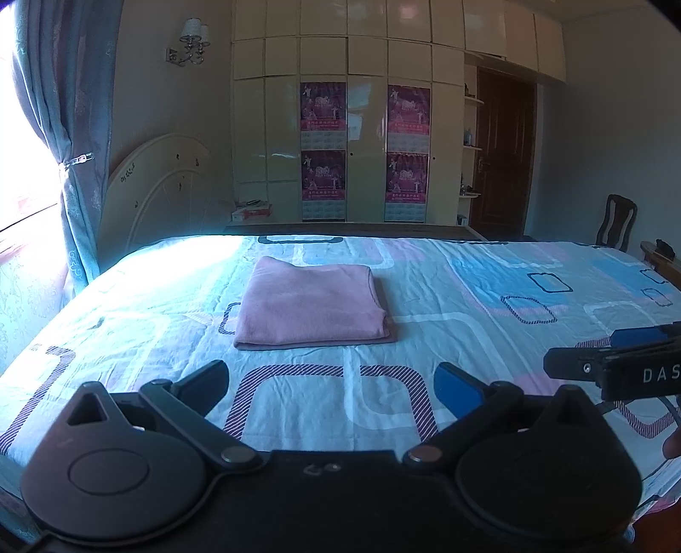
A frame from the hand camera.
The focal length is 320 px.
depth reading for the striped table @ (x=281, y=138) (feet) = Not in view.
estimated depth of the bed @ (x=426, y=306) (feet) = 2.0
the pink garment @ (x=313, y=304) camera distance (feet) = 1.8
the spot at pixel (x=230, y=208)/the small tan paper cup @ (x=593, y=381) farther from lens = Not in this picture.
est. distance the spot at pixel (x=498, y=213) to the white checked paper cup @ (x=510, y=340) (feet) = No white checked paper cup visible.
